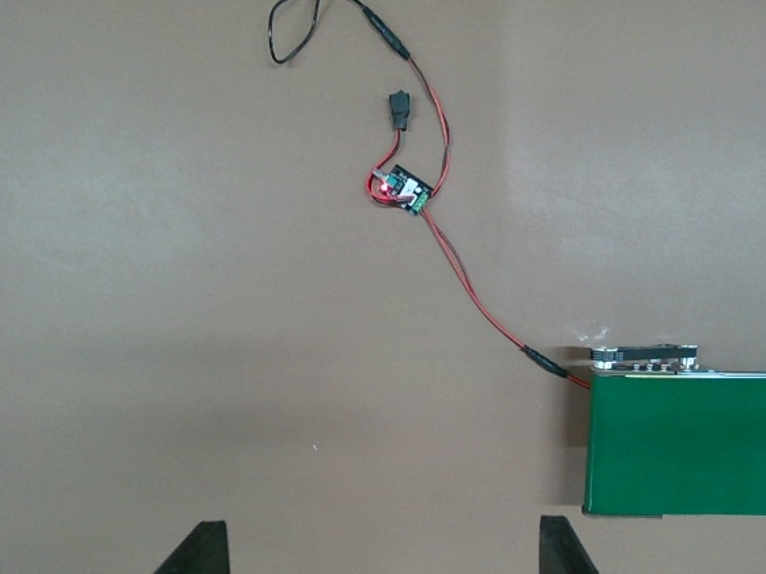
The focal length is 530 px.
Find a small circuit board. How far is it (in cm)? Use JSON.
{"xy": [403, 182], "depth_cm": 56.6}
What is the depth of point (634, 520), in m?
0.625
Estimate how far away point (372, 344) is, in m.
0.598
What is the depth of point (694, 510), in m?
0.548
